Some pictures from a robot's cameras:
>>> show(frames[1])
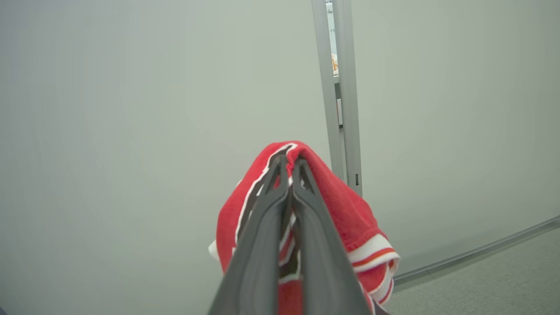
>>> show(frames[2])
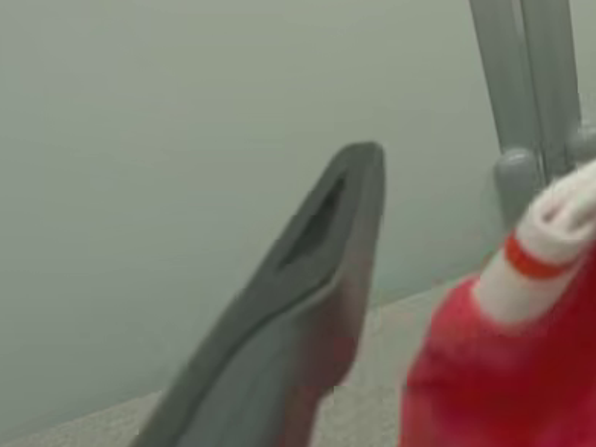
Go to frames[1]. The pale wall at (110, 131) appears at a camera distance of 44 cm.
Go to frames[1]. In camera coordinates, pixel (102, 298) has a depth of 55 cm.
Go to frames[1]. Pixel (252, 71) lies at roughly 45 cm from the camera.
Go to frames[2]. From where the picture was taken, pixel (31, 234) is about 61 cm away.
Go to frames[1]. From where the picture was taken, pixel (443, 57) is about 50 cm away.
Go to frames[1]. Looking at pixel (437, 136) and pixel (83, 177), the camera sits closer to pixel (83, 177).
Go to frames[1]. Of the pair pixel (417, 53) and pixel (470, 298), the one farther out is pixel (417, 53).
